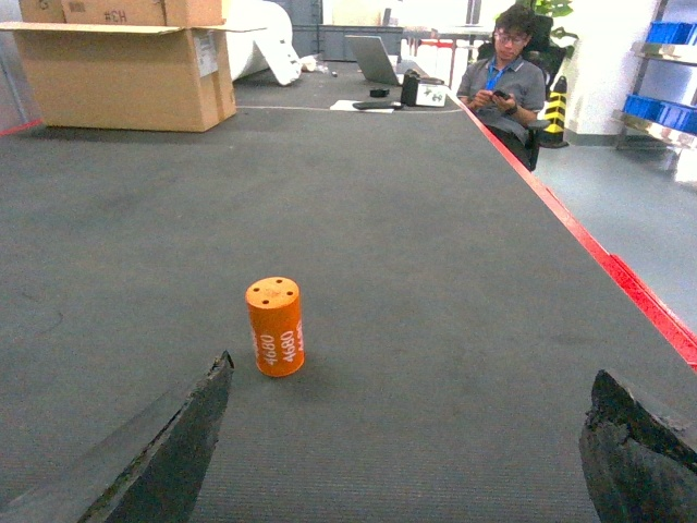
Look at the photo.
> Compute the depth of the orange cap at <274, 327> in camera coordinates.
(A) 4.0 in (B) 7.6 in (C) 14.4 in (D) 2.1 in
C
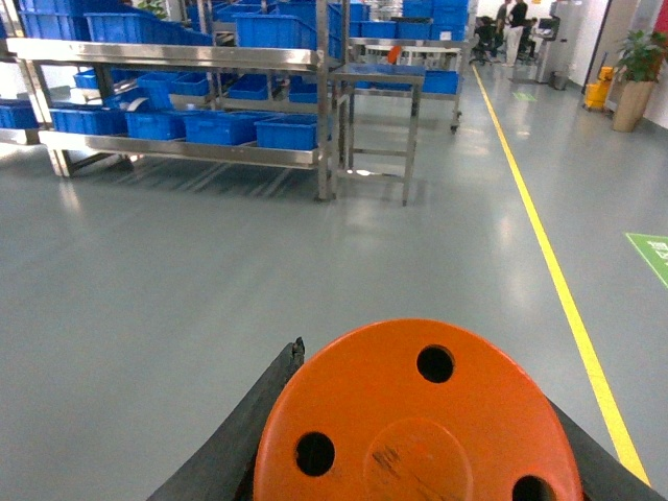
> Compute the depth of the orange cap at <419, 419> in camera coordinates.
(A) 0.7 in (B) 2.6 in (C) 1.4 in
B
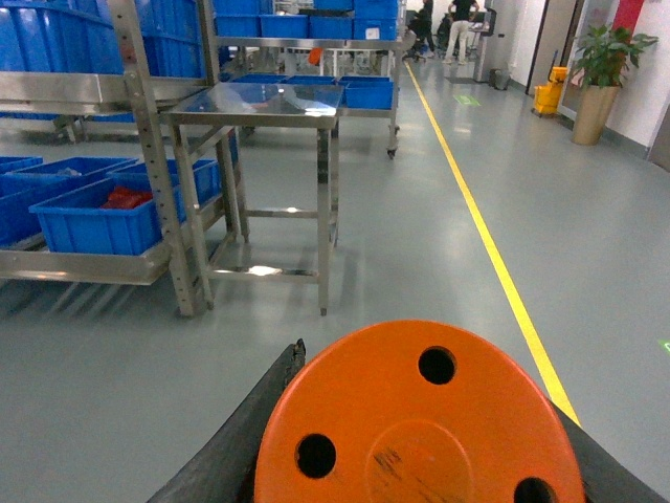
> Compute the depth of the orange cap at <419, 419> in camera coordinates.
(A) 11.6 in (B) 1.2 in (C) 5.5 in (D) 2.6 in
D
